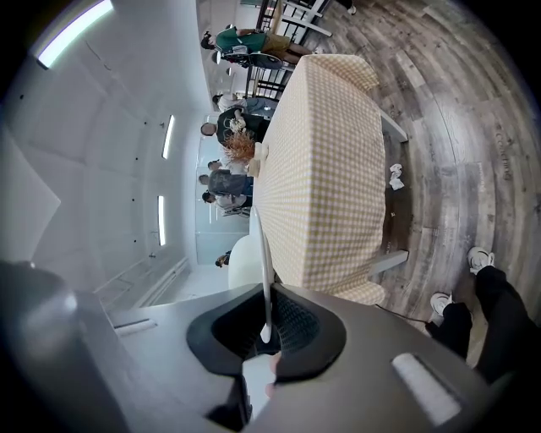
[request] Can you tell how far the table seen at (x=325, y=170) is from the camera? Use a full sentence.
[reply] Looking through the camera, the table seen at (x=325, y=170) is about 0.284m away.
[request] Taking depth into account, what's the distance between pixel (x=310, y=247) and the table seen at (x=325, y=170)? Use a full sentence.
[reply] A string stretched from pixel (x=310, y=247) to the table seen at (x=325, y=170) would measure 0.188m.
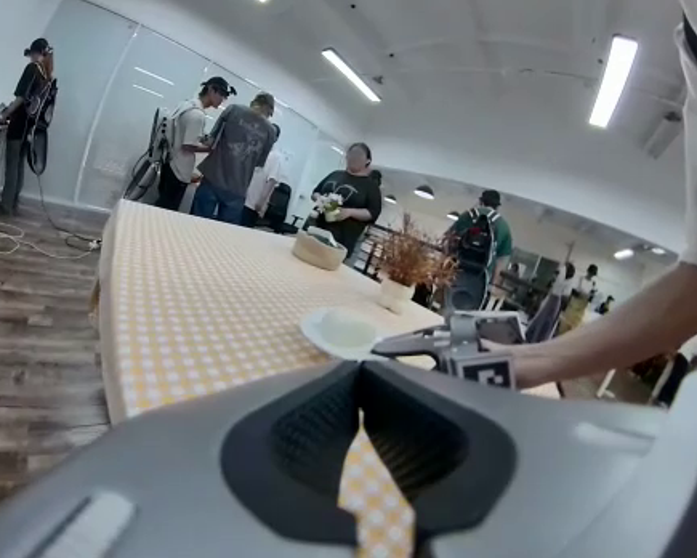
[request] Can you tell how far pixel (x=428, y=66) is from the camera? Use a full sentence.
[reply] Looking through the camera, pixel (x=428, y=66) is about 2.692m away.
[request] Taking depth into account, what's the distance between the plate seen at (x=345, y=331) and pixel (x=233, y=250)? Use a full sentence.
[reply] A string stretched from the plate seen at (x=345, y=331) to pixel (x=233, y=250) would measure 0.435m.
